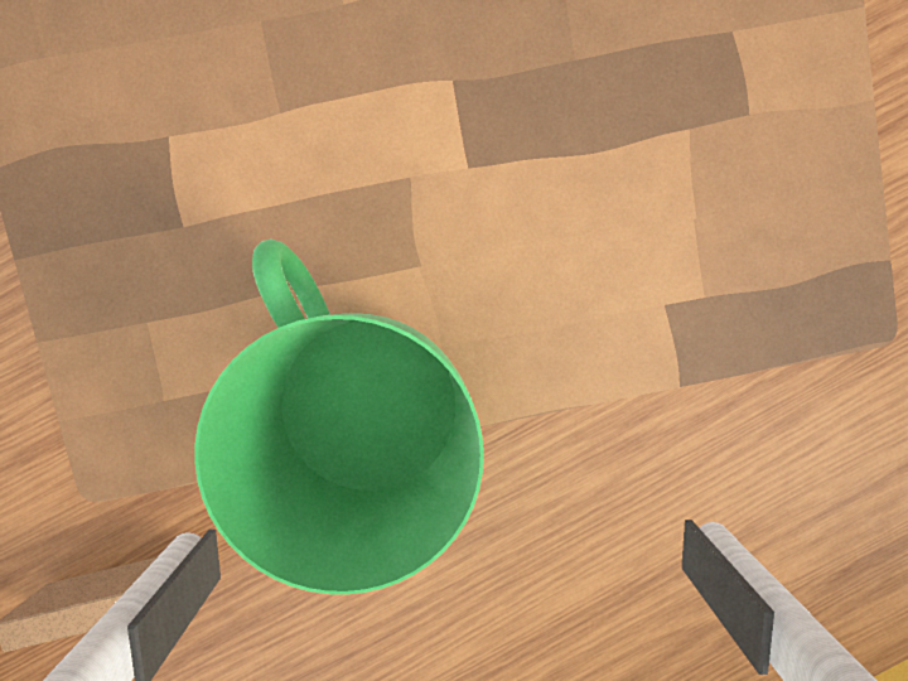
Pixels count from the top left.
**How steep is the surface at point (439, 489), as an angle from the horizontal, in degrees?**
86

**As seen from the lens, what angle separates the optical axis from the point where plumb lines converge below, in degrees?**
6

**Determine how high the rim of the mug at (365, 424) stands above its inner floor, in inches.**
3.1

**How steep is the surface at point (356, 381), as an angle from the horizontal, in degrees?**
0

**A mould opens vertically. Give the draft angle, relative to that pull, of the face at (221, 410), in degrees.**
1

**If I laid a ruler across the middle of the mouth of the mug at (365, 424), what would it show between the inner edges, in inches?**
3.7

